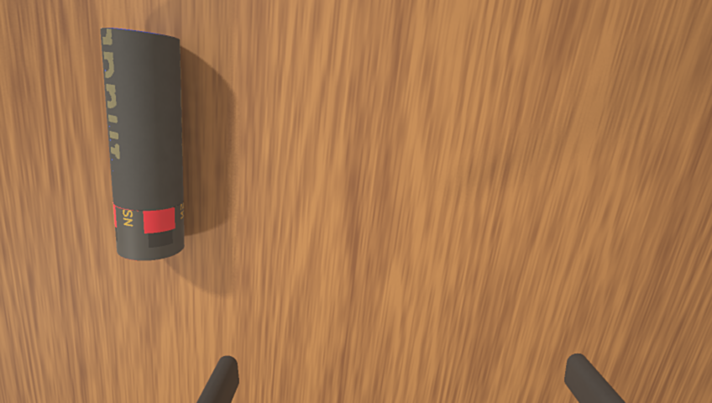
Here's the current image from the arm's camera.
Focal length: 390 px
**Find the depth of the battery at (144,141). Give it in centimetres.**
Around 11.7 centimetres.

**Find the distance between the point at (301,345) and the battery at (144,141). Give it in centimetres.**
Just about 9.6 centimetres.

**Can you see whether the point at (301,345) or the point at (149,234) is farther from the camera?**
the point at (301,345)

**Depth reading at the point at (402,191) (centimetres)?**
14.0 centimetres.

**Is the point at (104,61) located more distant from the camera compared to the point at (561,328)?**
no

**How far is the point at (639,263) away from the point at (402,191) (centimetres)?**
I'd say 9.2 centimetres.

**Depth estimate for the point at (639,263), please. Give it in centimetres.**
14.5 centimetres.

